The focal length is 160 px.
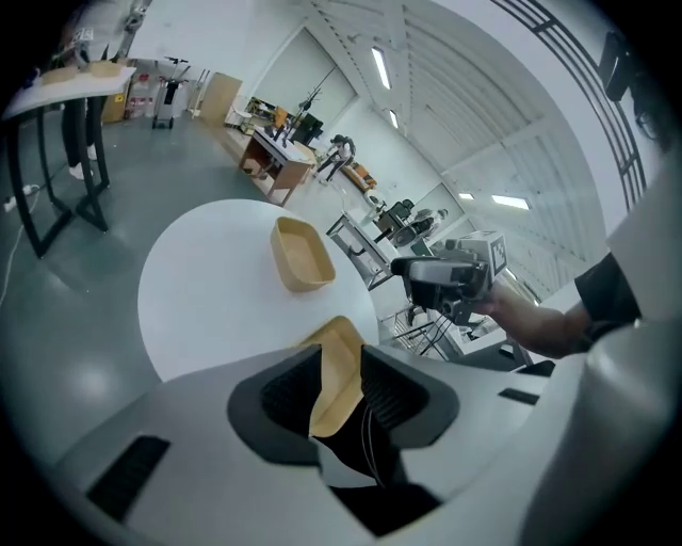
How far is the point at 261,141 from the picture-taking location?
1221 millimetres

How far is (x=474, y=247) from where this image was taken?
21.7cm

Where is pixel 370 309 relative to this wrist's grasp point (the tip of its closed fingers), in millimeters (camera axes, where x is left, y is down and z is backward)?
(-79, 61, -334)

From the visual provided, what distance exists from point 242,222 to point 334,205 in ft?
10.435

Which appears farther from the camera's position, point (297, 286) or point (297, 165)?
point (297, 165)

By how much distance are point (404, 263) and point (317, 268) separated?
0.708 ft

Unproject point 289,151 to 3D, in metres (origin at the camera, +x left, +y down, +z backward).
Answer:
(0.479, -1.129, -1.305)

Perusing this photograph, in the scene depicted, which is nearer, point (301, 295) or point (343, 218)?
point (301, 295)

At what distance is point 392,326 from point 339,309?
66.26 inches

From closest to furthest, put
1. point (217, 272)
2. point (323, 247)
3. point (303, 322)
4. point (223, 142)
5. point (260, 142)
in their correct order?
point (217, 272)
point (303, 322)
point (323, 247)
point (260, 142)
point (223, 142)

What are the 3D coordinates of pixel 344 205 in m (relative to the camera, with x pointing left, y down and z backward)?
(-0.126, -1.532, -3.670)

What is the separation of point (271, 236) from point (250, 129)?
13.455 feet

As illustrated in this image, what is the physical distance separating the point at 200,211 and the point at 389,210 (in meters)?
3.577

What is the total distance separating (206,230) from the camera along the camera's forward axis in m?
0.233

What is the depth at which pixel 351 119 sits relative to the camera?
439.7cm

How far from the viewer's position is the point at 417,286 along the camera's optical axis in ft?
0.829

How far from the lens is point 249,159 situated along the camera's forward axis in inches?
56.28

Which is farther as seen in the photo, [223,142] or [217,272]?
[223,142]

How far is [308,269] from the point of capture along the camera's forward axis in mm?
361

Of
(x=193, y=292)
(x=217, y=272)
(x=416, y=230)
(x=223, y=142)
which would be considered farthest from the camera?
(x=416, y=230)

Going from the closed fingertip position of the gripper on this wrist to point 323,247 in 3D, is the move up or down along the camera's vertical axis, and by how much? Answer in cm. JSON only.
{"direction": "up", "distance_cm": 10.5}

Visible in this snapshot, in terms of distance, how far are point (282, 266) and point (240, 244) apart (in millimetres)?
93

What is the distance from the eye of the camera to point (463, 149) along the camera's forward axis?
2.441m

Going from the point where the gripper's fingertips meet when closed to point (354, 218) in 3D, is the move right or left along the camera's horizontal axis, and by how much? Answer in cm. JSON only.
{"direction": "right", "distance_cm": 11.3}

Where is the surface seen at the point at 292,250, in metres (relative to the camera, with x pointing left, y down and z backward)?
(0.107, -0.045, -0.357)

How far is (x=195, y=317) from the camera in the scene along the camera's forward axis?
0.165 m

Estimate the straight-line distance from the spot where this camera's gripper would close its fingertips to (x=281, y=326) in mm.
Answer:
177
